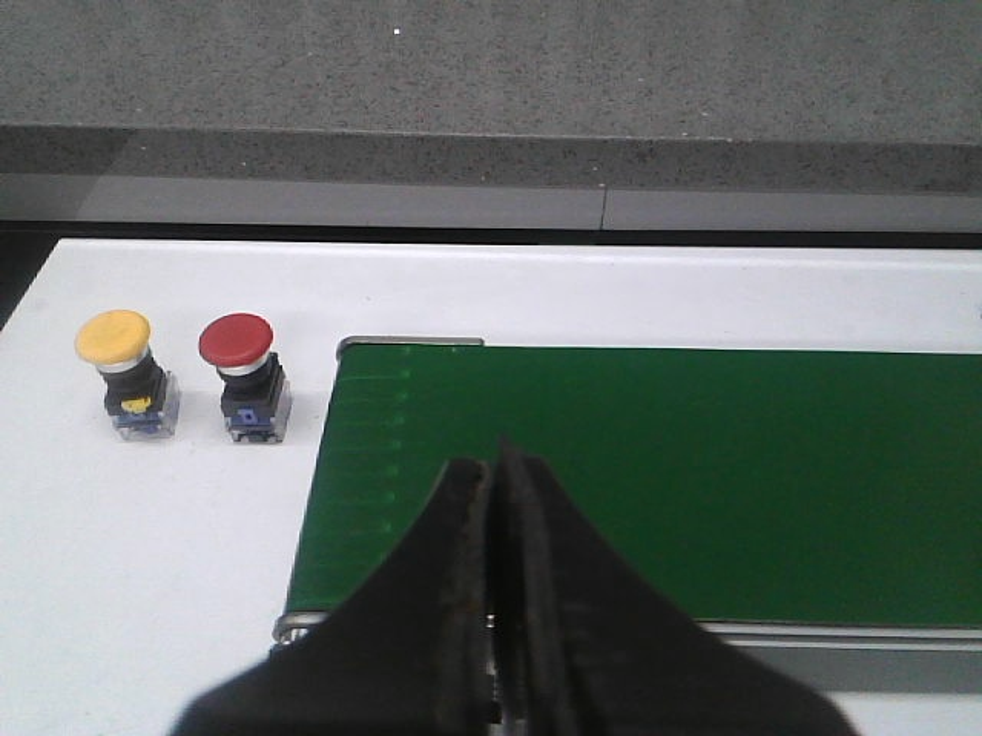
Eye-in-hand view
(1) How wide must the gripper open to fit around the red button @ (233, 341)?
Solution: About 3.7 cm
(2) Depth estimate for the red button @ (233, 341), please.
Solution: About 40.2 cm
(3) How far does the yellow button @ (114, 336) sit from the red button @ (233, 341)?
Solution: About 6.4 cm
